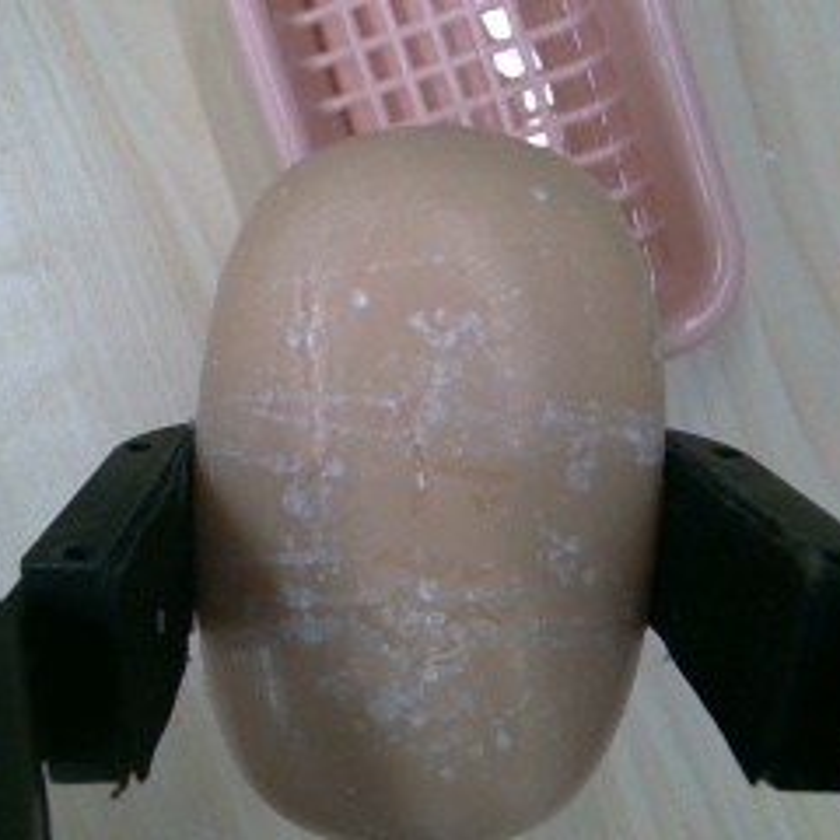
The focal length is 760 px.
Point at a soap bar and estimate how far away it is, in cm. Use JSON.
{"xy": [432, 418], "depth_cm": 7.4}
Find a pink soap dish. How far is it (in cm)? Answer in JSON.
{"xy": [551, 71], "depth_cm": 16.6}
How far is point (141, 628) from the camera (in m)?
0.072
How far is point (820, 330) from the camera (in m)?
0.189
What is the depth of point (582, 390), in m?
0.076
